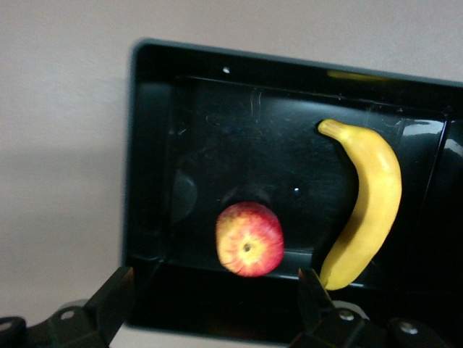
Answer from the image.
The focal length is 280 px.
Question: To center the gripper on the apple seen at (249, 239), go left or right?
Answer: I'm going with right.

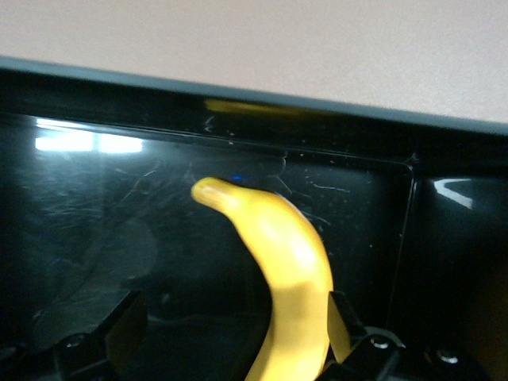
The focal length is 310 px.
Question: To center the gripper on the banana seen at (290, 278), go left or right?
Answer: I'm going with right.

